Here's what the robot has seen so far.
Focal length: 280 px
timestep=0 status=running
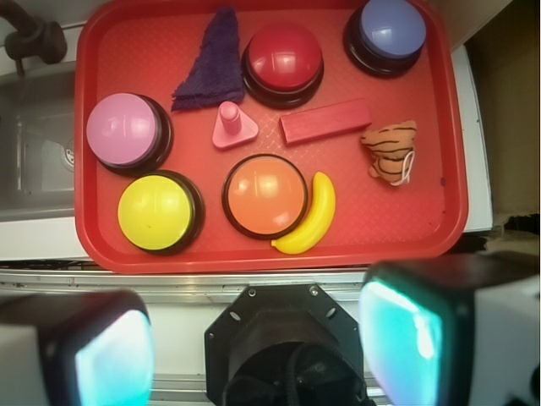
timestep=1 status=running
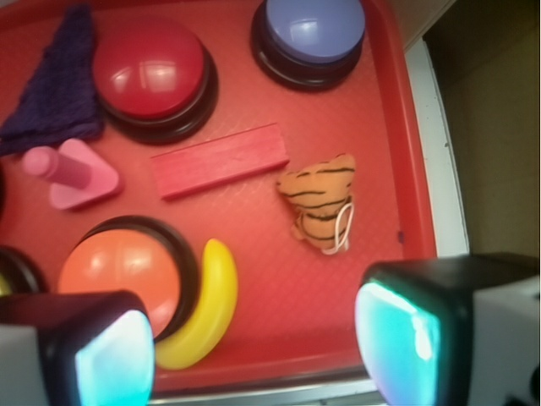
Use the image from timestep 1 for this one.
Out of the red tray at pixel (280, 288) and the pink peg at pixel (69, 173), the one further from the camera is the red tray.
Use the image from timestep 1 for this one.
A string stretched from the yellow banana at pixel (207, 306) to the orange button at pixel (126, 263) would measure 6 cm.
